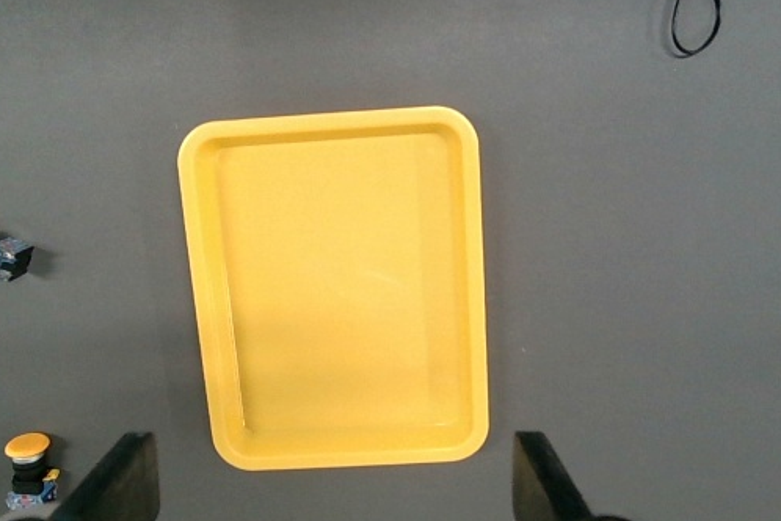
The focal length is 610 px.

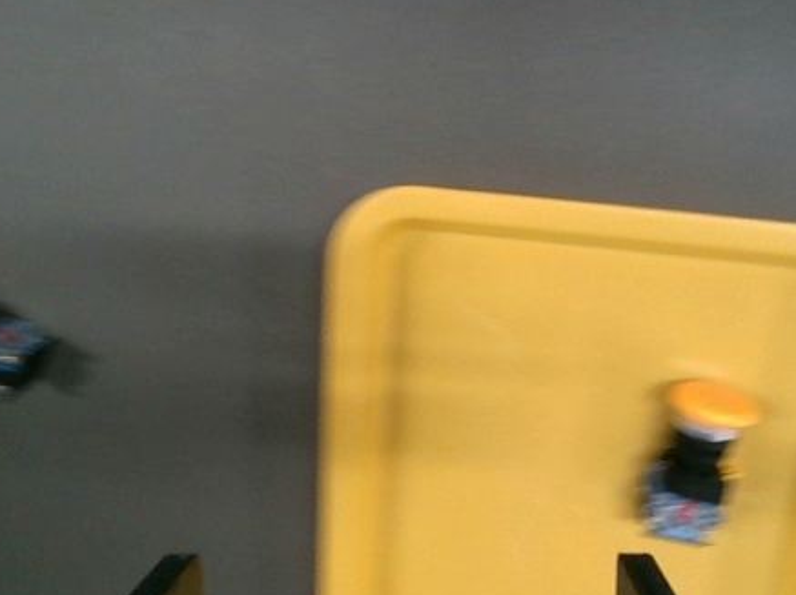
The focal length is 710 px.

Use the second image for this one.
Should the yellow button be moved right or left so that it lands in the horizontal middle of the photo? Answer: left
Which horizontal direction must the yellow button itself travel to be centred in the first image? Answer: right
